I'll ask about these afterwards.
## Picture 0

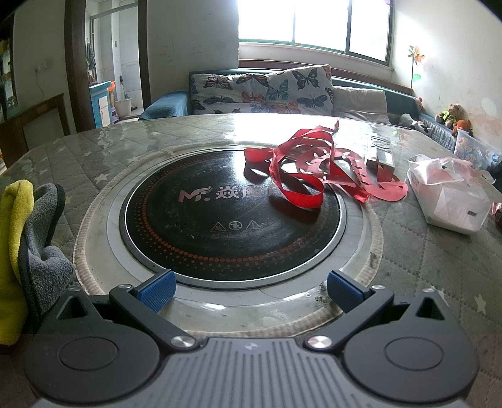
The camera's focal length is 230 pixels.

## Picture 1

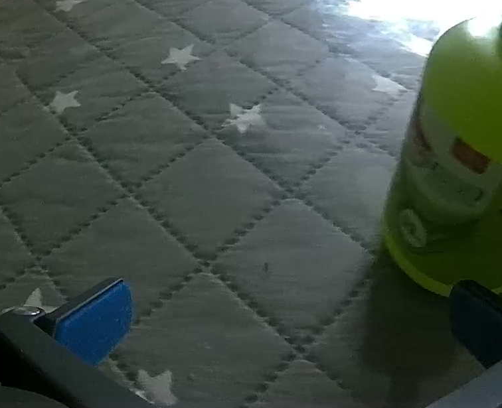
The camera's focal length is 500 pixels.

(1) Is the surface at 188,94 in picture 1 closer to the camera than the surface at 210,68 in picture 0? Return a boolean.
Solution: true
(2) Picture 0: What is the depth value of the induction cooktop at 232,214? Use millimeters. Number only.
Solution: 216
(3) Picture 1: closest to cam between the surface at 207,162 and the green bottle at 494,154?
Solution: green bottle at 494,154
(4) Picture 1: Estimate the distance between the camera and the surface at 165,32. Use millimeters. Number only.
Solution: 307
